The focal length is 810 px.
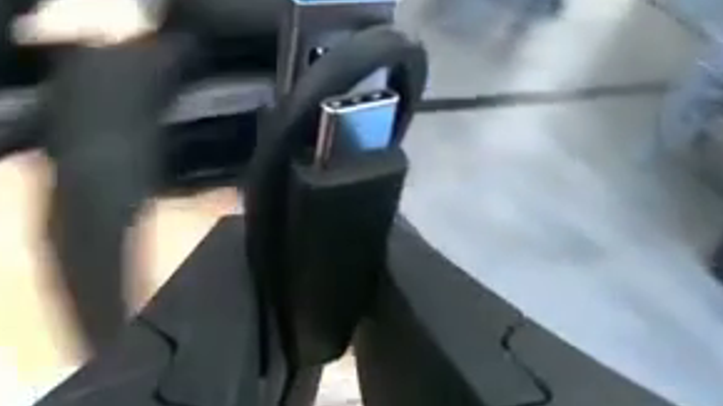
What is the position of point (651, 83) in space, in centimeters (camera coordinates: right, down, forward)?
(137.7, -58.9, 411.6)

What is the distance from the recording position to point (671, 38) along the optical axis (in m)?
4.75

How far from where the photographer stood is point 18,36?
176 mm

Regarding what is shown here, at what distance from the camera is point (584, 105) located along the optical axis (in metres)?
3.53

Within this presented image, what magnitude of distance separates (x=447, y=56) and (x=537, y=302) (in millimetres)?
1378

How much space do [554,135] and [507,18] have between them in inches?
40.56

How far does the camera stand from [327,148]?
0.297 feet

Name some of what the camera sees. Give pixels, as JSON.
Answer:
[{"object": "black USB cable", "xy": [332, 143]}]

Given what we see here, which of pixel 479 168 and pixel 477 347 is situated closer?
pixel 477 347

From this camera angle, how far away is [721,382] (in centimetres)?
240.7

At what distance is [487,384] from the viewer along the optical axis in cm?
6.8

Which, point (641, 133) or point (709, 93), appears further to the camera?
point (641, 133)

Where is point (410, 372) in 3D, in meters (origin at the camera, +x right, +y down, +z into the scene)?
(0.004, 0.016, 0.083)

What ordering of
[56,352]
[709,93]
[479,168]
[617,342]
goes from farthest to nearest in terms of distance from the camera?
[709,93] → [479,168] → [617,342] → [56,352]

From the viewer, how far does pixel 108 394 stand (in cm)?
6.0

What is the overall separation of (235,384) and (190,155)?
0.15 m

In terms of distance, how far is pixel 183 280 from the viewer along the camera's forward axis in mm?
83

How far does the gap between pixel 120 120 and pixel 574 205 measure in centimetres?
276.9
